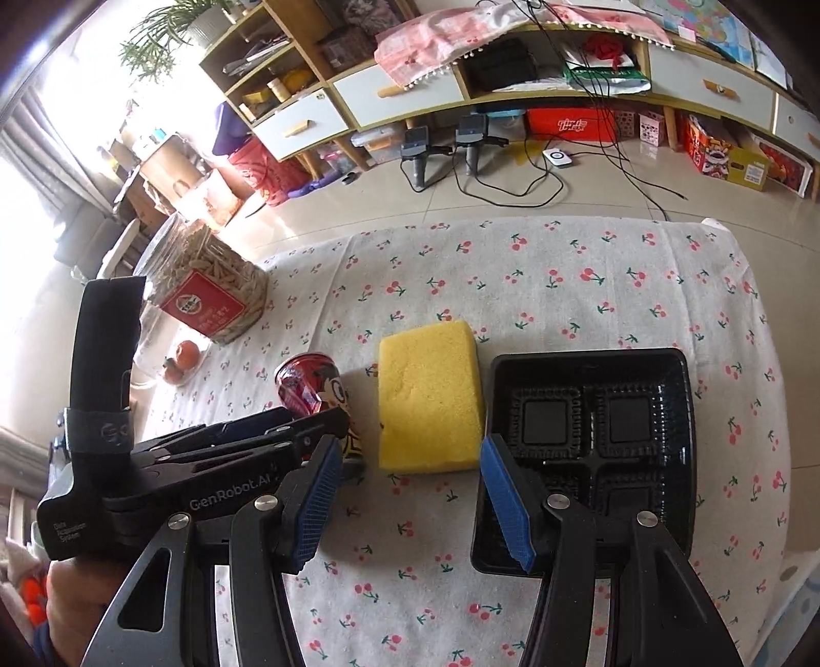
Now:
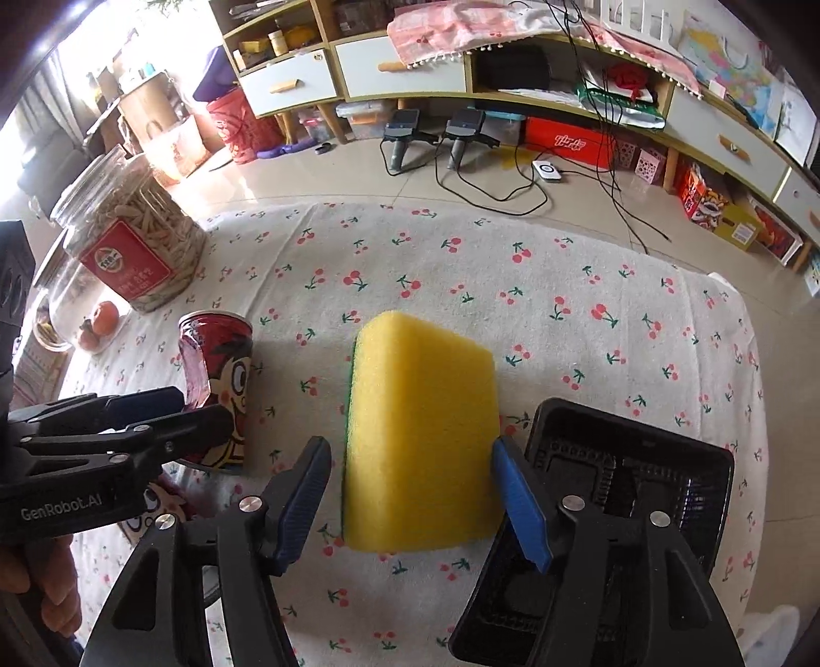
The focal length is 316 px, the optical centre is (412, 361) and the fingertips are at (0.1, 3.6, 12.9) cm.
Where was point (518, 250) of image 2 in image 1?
[516, 240]
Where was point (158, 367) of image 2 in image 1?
[246, 382]
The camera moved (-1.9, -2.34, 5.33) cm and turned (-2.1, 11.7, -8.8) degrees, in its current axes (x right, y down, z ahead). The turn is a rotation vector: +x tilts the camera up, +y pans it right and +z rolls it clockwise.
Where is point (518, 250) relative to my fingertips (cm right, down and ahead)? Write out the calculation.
Match in image 1: (516, 240)
Lens distortion: too large to triangulate
Estimated depth ≈ 18.7 cm
Right of the camera ≈ 6.8 cm
Down from the camera ≈ -7.1 cm
Offset = (right, down, depth) − fingertips = (6.8, -7.1, 18.7) − (0.1, 3.6, 12.9) = (6.7, -10.7, 5.8) cm
Between the fingers? no
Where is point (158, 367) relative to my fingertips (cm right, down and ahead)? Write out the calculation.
Match in image 1: (246, 382)
Lens distortion: too large to triangulate
Estimated depth ≈ 19.2 cm
Right of the camera ≈ -20.2 cm
Down from the camera ≈ 0.5 cm
Offset = (right, down, depth) − fingertips = (-20.2, 0.5, 19.2) − (0.1, 3.6, 12.9) = (-20.3, -3.1, 6.3) cm
Between the fingers? no
